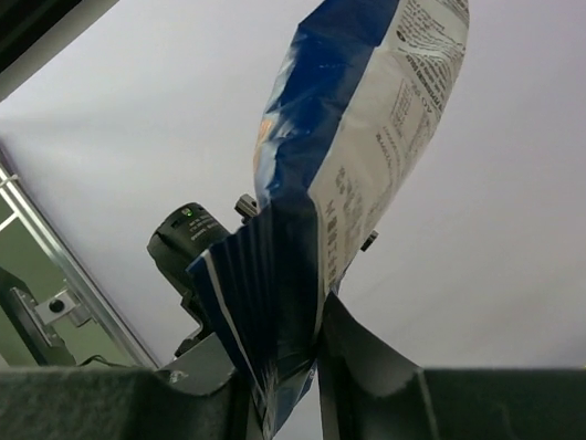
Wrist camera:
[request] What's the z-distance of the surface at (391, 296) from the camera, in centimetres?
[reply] 71.1
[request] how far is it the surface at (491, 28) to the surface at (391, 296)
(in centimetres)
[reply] 44.5
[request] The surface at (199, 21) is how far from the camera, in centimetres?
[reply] 71.9
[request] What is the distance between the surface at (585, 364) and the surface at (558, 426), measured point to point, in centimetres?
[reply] 82.4
